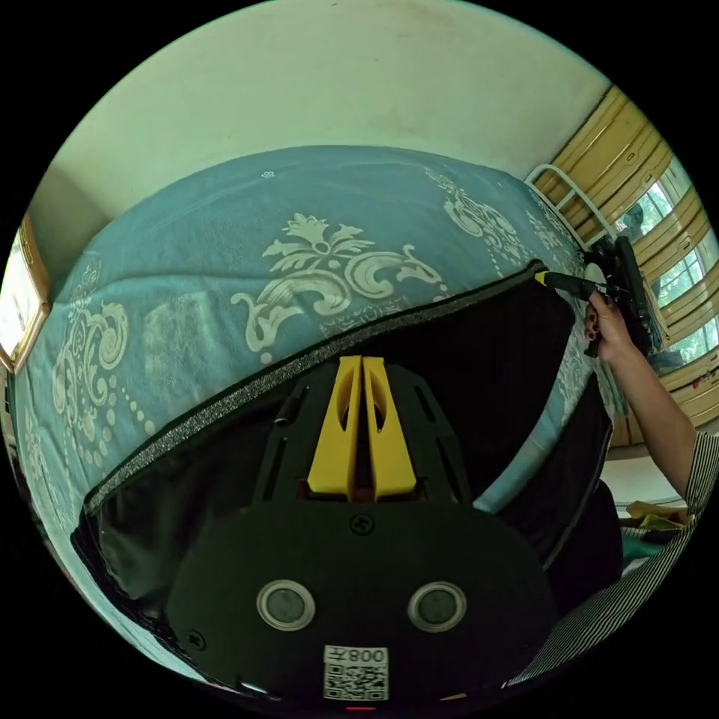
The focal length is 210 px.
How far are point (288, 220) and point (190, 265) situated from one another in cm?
12.0

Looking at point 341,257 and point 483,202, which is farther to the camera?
point 483,202

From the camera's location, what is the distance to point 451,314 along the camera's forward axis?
196 millimetres

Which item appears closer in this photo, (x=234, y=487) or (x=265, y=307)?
(x=234, y=487)

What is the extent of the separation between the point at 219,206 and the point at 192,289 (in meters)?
0.136

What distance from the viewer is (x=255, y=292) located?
17.1cm

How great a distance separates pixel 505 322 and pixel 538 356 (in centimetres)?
7.3

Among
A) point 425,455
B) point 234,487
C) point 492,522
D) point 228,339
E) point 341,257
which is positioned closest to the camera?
point 492,522

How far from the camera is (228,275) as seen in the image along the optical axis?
0.552ft

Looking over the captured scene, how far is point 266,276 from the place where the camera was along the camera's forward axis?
0.580ft

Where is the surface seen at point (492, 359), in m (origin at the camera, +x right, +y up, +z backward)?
(0.136, 0.007, -0.197)

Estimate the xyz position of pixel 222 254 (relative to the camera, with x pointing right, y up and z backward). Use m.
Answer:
(-0.146, 0.115, -0.171)

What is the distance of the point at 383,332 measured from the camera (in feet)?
0.571

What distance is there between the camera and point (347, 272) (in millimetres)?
198

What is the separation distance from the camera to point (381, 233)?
0.736ft

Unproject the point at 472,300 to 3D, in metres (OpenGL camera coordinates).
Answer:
(0.121, 0.072, -0.208)

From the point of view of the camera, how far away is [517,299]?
0.233 metres

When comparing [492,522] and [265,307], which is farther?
[265,307]

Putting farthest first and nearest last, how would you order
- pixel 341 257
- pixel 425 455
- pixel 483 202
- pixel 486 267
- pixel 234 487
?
pixel 483 202 → pixel 486 267 → pixel 341 257 → pixel 234 487 → pixel 425 455

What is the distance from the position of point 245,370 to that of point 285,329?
48 millimetres

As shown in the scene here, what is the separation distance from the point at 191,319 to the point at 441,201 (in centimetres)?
39.9

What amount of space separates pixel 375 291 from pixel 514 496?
0.265m

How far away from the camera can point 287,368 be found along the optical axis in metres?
0.147
